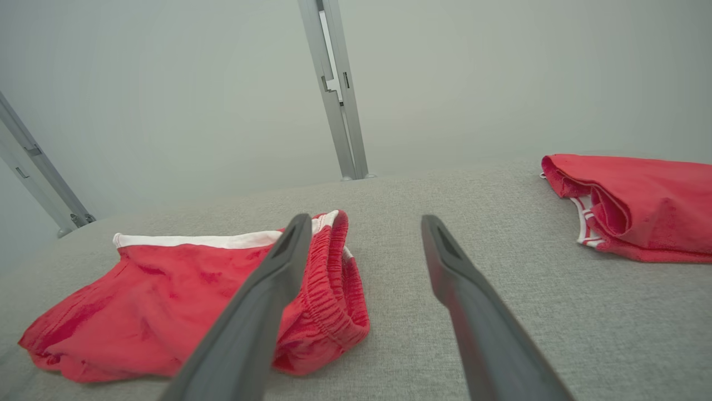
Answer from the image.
When you look at this photo, can you tell me which of the two, the red garment located at (634, 203) or the spot at (330, 300), is positioned farther away from the camera that took it? red garment located at (634, 203)
Which is further off, the spot at (614, 280) or the spot at (544, 119)? spot at (544, 119)
how far away is the spot at (229, 132) from the camera in this shot
[cm] Leave out the unit. 74
Less than 50 centimetres between the lens and the spot at (475, 143)? no
Which is nearest the camera out of the spot at (293, 61) and the spot at (150, 267)? spot at (150, 267)
Tell me how far it is between the spot at (475, 143) and the red garment located at (634, 203). [cm] Leave out the unit. 50
Measure the straight-line distance from the spot at (150, 267) to the spot at (614, 280). [cm] Leave out the unit. 43
